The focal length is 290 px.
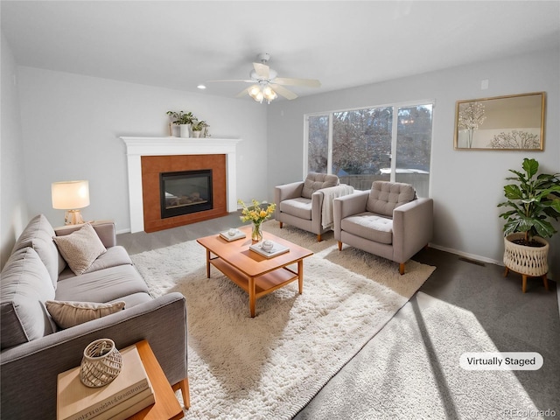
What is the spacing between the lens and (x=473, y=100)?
345cm

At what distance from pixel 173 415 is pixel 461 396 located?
5.37ft

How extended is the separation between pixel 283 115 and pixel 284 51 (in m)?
3.15

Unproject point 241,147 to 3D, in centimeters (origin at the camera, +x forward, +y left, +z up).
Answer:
(621, 84, 135)

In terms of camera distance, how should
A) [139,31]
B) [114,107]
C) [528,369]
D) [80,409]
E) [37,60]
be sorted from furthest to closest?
[114,107]
[37,60]
[139,31]
[528,369]
[80,409]

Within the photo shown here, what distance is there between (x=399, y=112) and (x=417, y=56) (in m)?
1.18

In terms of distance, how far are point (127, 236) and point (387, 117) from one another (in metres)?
4.51

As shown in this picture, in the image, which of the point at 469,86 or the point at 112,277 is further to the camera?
the point at 469,86

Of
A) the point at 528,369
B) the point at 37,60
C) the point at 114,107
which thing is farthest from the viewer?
the point at 114,107

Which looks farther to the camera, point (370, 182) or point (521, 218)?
point (370, 182)

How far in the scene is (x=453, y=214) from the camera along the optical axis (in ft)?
12.5

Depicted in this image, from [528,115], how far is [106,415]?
13.9 feet

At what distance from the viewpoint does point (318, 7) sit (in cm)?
213

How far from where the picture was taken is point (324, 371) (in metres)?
1.88

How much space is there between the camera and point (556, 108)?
2.92 m

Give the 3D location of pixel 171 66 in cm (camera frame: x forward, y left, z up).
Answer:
(366, 139, 182)

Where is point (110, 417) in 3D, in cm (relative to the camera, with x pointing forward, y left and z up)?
(104, 61, -75)

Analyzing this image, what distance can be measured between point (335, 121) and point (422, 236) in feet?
8.84

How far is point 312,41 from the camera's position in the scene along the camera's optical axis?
2785mm

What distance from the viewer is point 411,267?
3416 millimetres

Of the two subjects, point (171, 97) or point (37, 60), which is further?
point (171, 97)

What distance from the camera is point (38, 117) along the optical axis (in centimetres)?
384

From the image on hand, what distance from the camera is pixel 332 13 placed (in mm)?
2225
